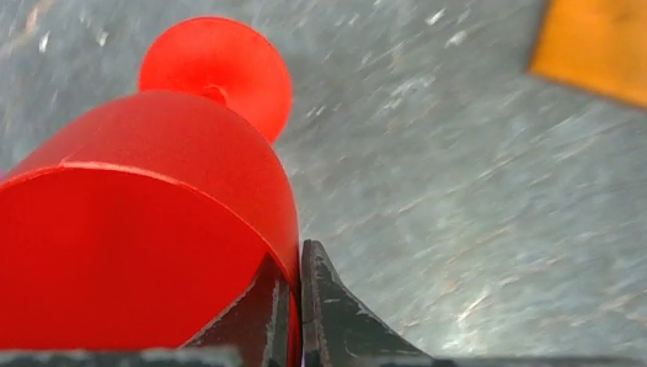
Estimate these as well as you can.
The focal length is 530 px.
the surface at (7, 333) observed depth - 5 in
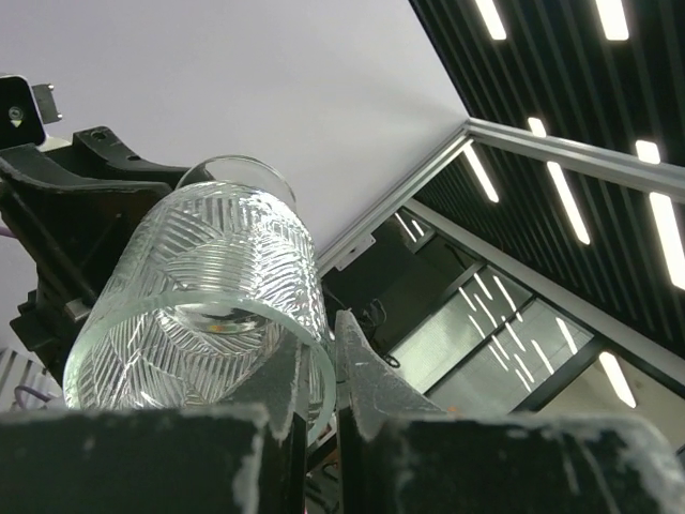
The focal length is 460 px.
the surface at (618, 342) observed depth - 144 in
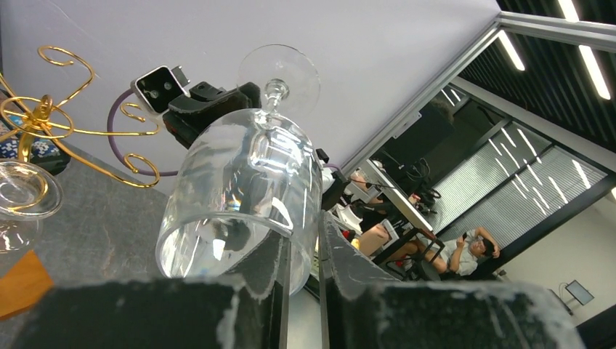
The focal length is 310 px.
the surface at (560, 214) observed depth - 139 in
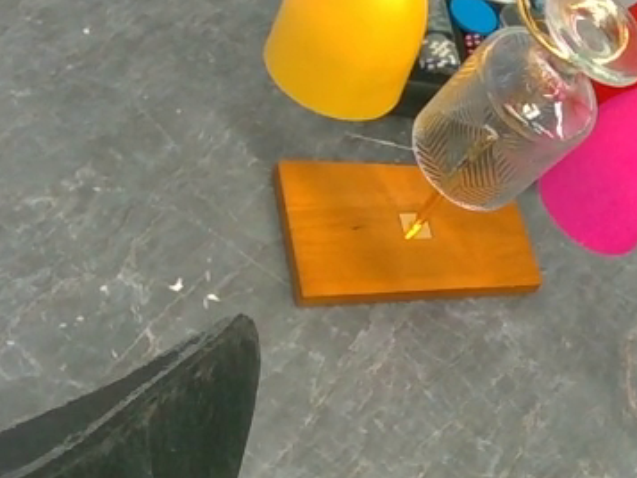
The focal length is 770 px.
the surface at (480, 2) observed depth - 29 in
